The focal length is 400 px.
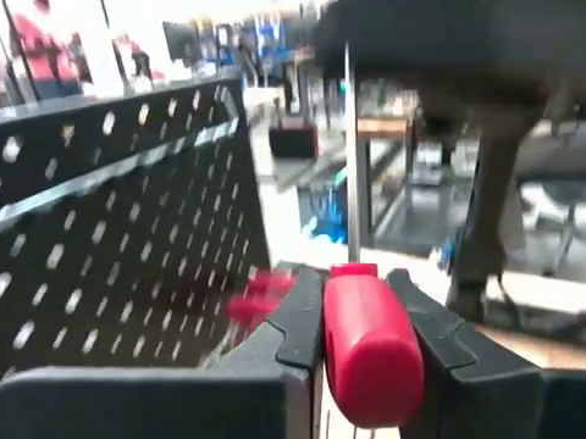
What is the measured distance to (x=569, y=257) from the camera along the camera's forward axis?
208.3cm

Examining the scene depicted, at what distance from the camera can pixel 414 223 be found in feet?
7.947

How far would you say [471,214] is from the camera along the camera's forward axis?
21.54 inches

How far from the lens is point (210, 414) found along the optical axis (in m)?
0.036

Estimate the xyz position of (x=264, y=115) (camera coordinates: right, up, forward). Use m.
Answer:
(-0.299, 1.116, 4.278)

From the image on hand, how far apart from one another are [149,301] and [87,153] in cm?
9.4

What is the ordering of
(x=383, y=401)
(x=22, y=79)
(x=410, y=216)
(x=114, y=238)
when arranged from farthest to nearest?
(x=22, y=79) → (x=410, y=216) → (x=114, y=238) → (x=383, y=401)

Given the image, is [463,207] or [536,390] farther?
[463,207]

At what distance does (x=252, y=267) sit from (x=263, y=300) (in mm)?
38

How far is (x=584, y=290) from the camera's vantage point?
65.7 centimetres

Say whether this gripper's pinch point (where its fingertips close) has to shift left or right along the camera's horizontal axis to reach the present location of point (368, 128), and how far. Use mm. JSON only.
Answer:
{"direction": "right", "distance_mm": 338}

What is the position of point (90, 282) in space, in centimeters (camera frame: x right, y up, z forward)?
(-10.2, -3.2, 20.6)

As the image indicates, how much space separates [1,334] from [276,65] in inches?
177.68

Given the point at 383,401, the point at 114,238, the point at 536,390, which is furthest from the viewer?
the point at 114,238

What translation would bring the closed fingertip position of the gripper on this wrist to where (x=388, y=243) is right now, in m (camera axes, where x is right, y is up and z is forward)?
(0.528, -0.115, 2.105)

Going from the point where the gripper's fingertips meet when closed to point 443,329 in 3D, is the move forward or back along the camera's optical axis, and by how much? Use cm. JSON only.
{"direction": "back", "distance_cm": 4.0}

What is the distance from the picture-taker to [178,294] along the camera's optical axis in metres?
0.266

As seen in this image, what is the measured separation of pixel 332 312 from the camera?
7.7 cm

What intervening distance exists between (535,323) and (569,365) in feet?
0.240

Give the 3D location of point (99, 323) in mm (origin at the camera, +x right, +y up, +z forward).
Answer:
(-100, -54, 212)

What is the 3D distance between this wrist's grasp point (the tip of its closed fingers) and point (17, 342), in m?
0.154

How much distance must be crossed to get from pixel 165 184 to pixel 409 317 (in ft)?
0.674

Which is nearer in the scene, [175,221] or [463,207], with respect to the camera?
[175,221]

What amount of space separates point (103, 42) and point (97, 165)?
123.22 inches

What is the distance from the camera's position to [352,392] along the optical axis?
0.064m

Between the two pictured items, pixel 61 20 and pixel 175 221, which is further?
pixel 61 20

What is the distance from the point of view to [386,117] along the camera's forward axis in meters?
1.950
